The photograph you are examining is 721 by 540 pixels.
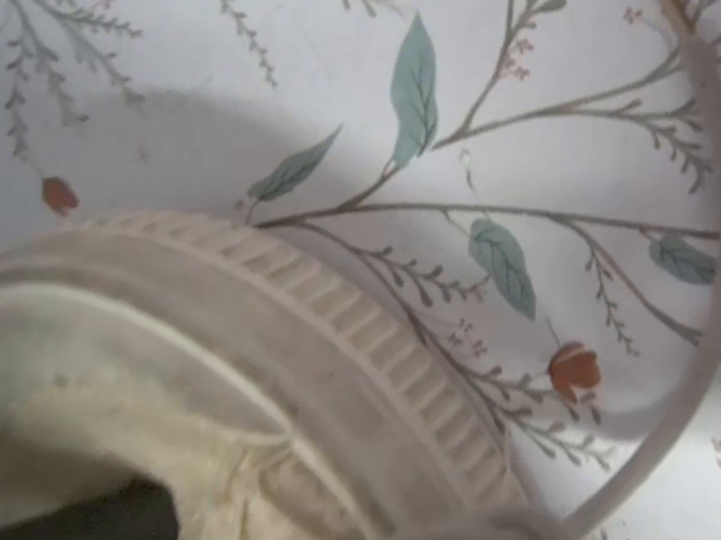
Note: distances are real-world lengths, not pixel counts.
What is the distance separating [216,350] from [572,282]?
0.071 m

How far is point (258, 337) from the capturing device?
122 mm

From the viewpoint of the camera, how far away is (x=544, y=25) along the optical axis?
12.8 centimetres

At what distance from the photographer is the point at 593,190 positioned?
12.5 centimetres

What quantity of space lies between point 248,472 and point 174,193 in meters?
0.082

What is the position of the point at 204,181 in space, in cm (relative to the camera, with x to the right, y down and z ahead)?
(-3.6, -2.0, 17.3)

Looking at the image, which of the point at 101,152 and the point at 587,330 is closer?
the point at 587,330

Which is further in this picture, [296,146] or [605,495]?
[296,146]

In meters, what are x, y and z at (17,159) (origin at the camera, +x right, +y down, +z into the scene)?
(-0.088, -0.026, 0.203)

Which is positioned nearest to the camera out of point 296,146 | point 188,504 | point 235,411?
point 235,411

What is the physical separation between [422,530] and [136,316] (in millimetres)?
61

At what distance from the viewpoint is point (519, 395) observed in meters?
0.136

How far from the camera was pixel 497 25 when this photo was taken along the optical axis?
0.437ft

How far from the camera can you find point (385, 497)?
0.364ft

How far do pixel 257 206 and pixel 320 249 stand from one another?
0.063 feet

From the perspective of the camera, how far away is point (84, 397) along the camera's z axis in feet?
0.431

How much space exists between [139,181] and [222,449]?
0.084 m

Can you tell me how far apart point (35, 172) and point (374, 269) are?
103 millimetres

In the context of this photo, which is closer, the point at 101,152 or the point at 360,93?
the point at 360,93

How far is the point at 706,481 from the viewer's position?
0.117 m

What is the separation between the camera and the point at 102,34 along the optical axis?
0.185 meters

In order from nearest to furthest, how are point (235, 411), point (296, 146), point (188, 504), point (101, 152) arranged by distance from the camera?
point (235, 411), point (188, 504), point (296, 146), point (101, 152)

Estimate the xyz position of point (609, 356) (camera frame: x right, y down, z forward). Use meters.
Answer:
(0.053, 0.017, 0.125)
